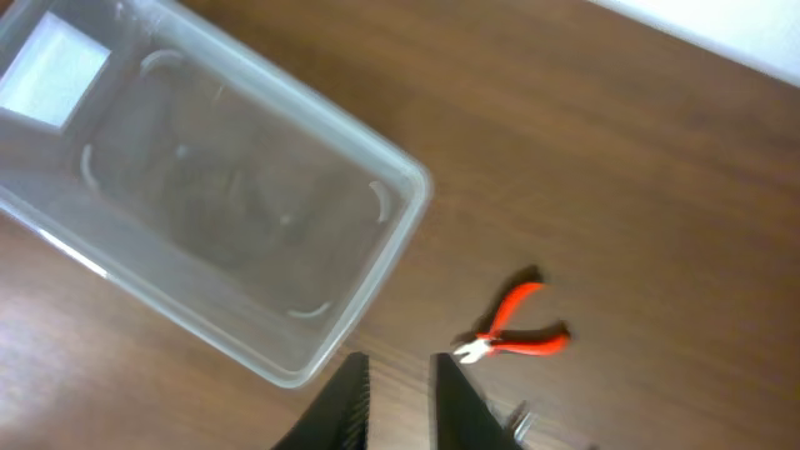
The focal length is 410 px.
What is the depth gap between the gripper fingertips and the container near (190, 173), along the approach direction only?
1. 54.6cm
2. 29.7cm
2.
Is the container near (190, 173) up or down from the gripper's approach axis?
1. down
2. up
1.
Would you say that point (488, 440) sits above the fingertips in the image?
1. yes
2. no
2.
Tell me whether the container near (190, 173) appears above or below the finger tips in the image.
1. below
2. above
2.
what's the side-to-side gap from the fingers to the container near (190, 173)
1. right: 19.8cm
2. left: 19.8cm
2.
